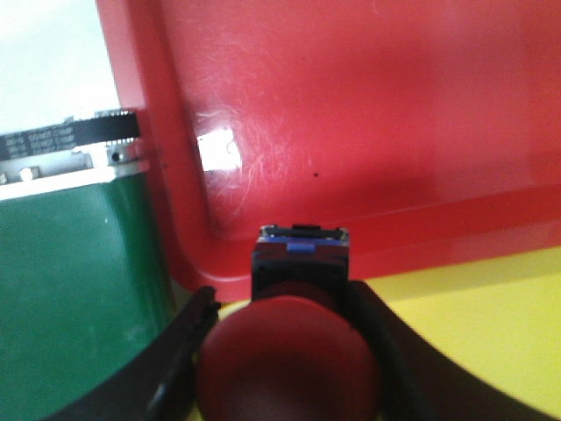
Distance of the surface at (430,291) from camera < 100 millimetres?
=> No
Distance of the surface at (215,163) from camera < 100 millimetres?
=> No
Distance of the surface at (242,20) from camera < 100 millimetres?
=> No
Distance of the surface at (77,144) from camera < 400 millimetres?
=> Yes
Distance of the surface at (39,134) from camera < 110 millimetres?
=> No
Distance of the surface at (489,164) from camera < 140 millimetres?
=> No
